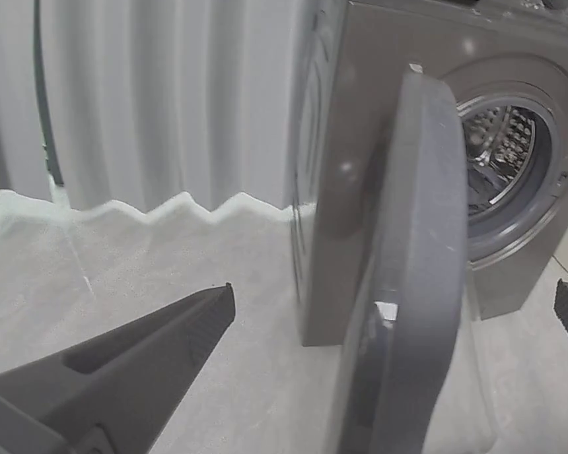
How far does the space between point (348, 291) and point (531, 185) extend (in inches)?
16.71

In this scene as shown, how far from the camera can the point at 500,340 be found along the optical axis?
2.581ft

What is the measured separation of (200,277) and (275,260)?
0.210 m

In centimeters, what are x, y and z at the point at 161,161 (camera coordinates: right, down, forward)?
(-37.4, -18.1, 104.2)

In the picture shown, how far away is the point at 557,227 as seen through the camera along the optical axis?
2.029 feet

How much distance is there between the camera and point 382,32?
35.6 centimetres

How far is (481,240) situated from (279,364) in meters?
0.503

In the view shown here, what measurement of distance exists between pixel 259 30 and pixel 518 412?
111.6 centimetres

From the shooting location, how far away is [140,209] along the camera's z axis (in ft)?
3.647

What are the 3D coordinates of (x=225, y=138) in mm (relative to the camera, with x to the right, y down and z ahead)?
(-177, -249, 1004)

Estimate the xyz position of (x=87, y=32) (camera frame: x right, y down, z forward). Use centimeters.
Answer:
(-55.0, -45.8, 78.2)

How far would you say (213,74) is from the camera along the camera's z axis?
2.811ft

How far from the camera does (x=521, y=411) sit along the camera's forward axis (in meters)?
0.638

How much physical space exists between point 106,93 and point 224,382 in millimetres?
774

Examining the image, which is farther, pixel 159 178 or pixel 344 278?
pixel 159 178

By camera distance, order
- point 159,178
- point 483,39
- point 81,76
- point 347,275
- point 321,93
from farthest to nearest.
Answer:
point 159,178, point 81,76, point 347,275, point 321,93, point 483,39

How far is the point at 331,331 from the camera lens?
755 mm

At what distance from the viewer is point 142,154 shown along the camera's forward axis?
3.256ft

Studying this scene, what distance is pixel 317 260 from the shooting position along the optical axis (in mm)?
607

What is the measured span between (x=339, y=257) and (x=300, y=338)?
281 millimetres

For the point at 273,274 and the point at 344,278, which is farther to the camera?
the point at 273,274

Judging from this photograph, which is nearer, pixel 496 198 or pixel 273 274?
pixel 496 198

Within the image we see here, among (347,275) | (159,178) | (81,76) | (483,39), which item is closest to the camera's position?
(483,39)
